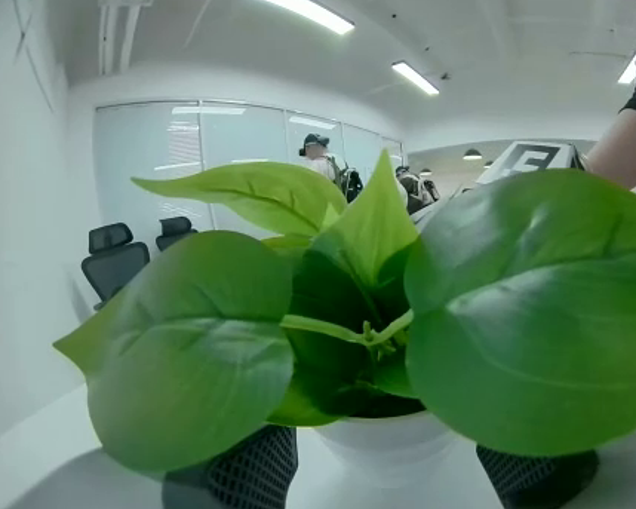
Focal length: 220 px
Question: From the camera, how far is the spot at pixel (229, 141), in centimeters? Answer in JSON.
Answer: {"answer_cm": 255.2}

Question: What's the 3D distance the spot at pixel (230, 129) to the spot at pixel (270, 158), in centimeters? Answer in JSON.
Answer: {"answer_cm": 58.4}

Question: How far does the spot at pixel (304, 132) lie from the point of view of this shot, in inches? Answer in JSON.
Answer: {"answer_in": 124.2}

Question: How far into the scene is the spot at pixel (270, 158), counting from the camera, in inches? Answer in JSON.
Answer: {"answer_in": 113.9}

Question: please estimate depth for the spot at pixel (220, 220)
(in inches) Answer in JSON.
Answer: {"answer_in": 101.9}

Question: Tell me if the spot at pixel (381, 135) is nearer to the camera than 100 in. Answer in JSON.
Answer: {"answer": false}

